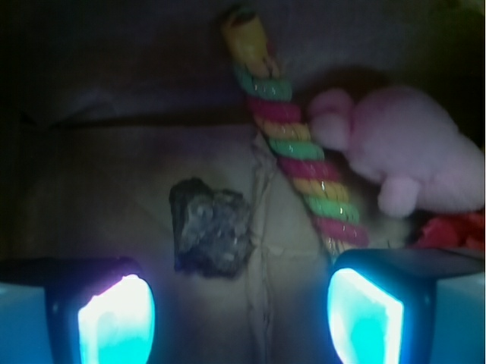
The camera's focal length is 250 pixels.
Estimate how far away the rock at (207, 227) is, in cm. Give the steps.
Actual size ≈ 2.6 cm
Edges: (173, 229), (248, 226)
Size in pixels = √((248 − 173)² + (229 − 226)²) = 75 px
Depth = focal length × actual size ÷ size in pixels = 250 × 2.6 ÷ 75 = 8.7 cm
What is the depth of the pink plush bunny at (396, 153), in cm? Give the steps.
Actual size ≈ 4.1 cm
Edges: (369, 180), (444, 109)
Size in pixels = √((444 − 369)² + (180 − 109)²) = 103 px
Depth = focal length × actual size ÷ size in pixels = 250 × 4.1 ÷ 103 = 10.0 cm
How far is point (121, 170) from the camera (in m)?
0.108
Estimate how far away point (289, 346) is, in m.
0.104
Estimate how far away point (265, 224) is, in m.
0.111
